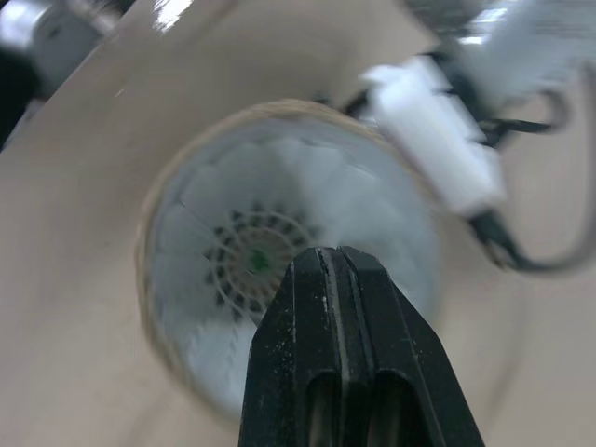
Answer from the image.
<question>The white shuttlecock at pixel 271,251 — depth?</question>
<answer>Approximately 6.2 inches</answer>
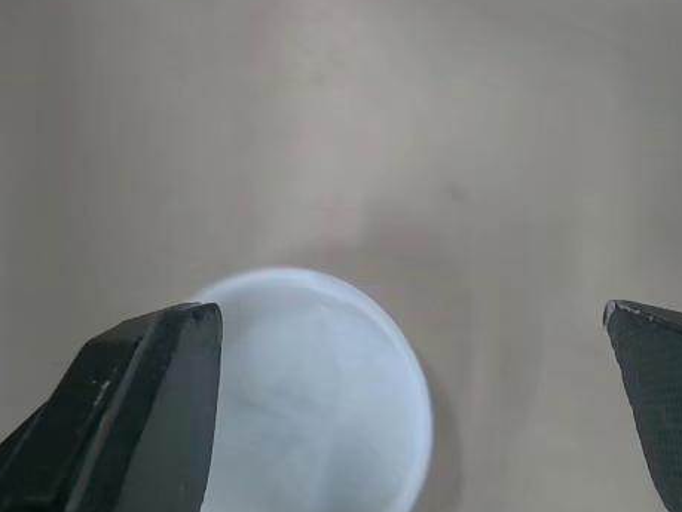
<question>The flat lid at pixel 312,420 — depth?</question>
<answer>Approximately 4.8 inches</answer>
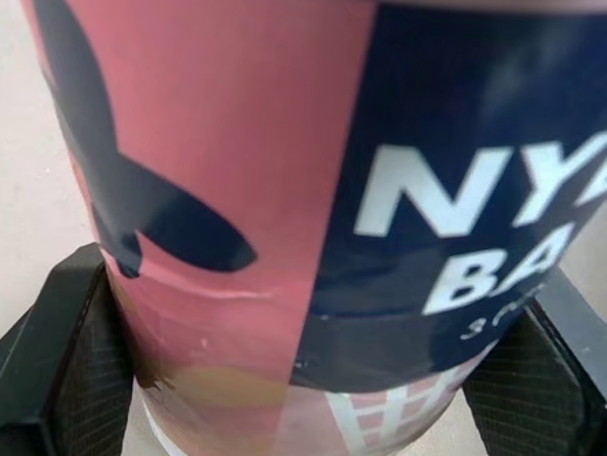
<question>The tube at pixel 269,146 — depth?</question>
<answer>Approximately 1.9 inches</answer>
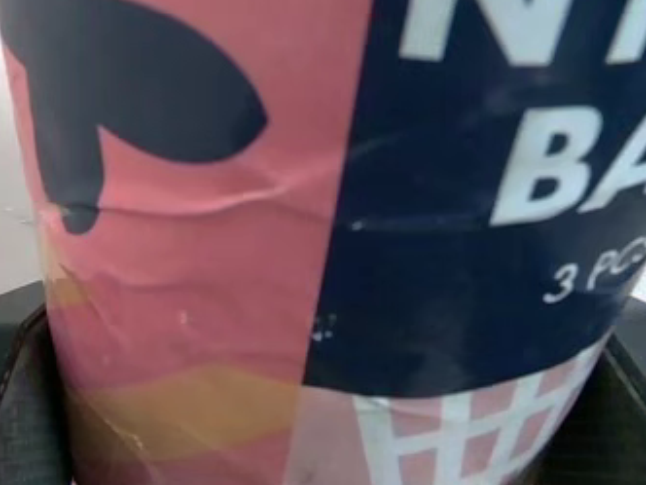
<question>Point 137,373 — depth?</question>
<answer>Approximately 2.4 inches</answer>
